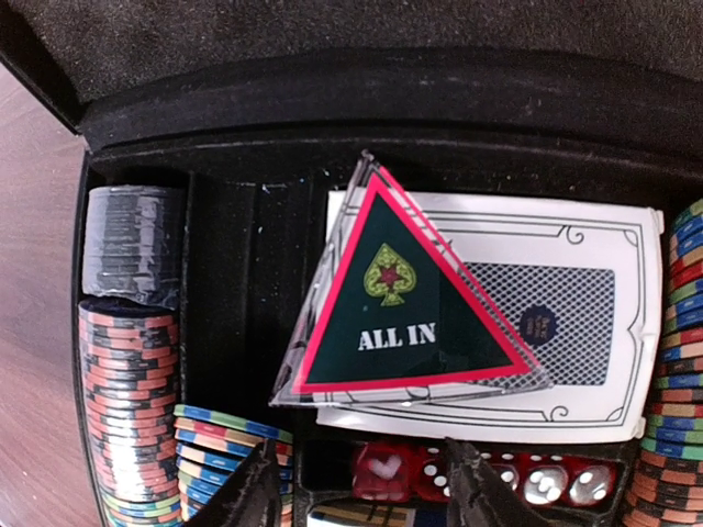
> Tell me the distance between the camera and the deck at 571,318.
Approximately 0.079 metres.
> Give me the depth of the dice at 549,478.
Approximately 0.087 metres.
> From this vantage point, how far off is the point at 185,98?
Approximately 0.094 metres.
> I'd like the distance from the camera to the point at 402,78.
Approximately 0.081 metres.
